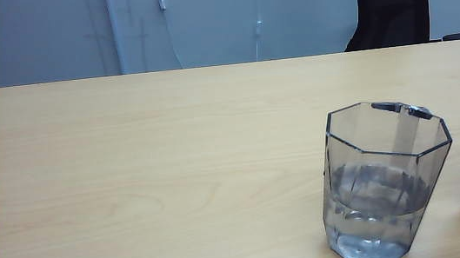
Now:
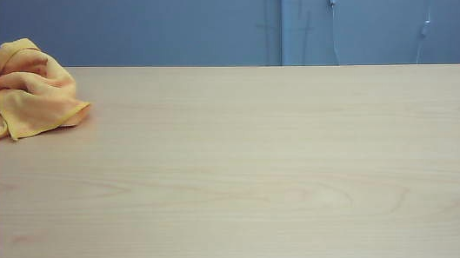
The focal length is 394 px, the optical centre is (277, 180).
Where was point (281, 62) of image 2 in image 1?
[120, 72]
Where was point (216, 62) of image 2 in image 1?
[45, 79]
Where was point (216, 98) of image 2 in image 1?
[18, 121]
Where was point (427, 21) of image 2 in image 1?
[259, 21]
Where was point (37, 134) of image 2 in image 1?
out of view
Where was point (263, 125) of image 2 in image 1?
[71, 143]
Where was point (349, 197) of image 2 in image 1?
[161, 203]
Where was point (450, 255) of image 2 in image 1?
[252, 238]
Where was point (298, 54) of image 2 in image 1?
[138, 62]
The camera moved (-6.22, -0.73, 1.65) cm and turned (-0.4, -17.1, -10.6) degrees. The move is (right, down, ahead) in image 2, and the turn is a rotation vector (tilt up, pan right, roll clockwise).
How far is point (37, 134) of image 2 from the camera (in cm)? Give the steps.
Same point in image 1: out of view, so can't triangulate
Depth by eye ≈ 47.9 cm
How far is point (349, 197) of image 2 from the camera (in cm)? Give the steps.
Same point in image 1: (161, 203)
Lens distortion: small
Without the rotation = (161, 203) rotated by (0.4, 17.1, 10.6) degrees = (279, 189)
Parallax in x = 279 - 349 = -70 px
Pixels from centre = 279 - 277 = 2 px
Depth = (focal length * move right - pixels from centre * move ahead) / parallax = (394 * (-6.22) - 2 * 1.65) / (-70) = (-2450.68 - 3.3) / (-70) = -2453.98 / (-70) = 35.1 cm
